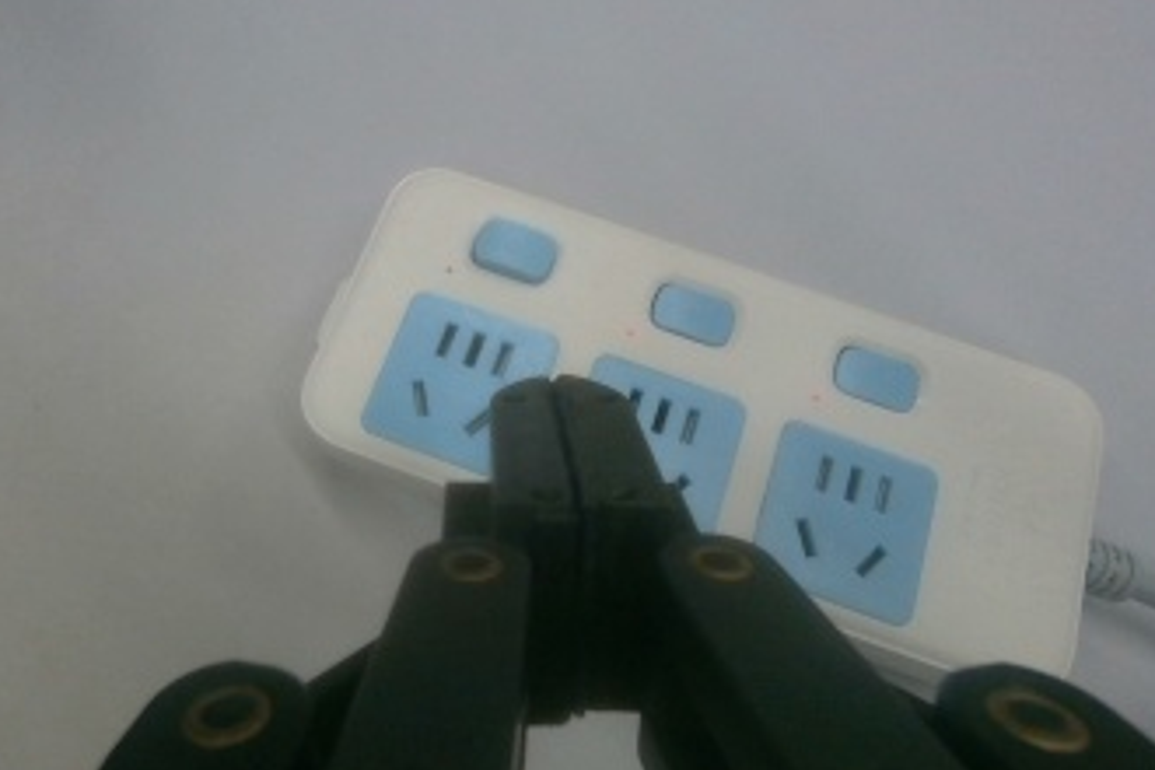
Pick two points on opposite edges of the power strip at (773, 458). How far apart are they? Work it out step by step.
Real size ~ 16.6 cm
Endpoints: (334, 304), (1083, 568)
Apparent size = sqrt((1083 - 334)**2 + (568 - 304)**2) = 794 px
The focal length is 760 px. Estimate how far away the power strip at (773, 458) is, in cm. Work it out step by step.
Distance = focal length * real size / apparent size = 760 * 16.6 / 794 = 15.9 cm
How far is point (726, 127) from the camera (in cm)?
21.6
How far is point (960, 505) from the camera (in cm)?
15.7
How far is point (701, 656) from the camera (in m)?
0.06
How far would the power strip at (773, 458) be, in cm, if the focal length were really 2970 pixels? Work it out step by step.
Distance = focal length * real size / apparent size = 2970 * 16.6 / 794 = 62.1 cm
